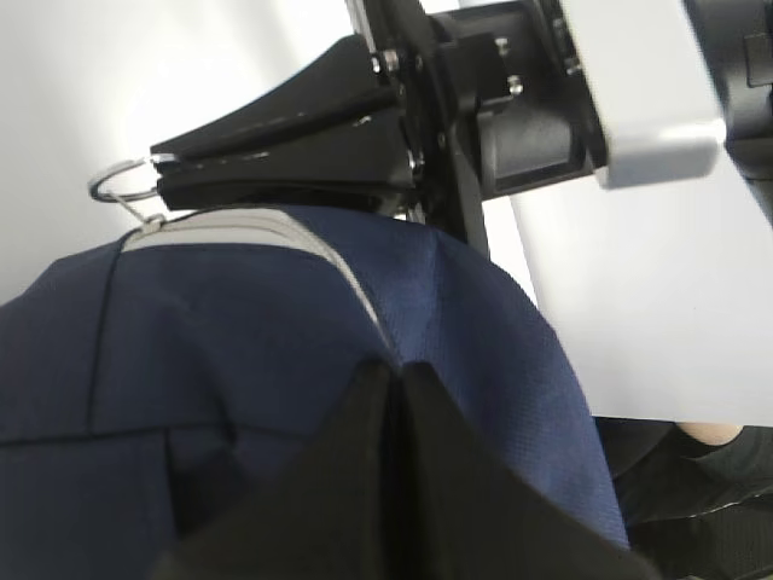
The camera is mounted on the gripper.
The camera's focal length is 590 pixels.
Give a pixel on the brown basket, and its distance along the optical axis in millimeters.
I don't see the brown basket anywhere in the frame.
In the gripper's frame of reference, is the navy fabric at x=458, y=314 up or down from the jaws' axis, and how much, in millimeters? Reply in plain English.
That's 15 millimetres up, gripper frame.
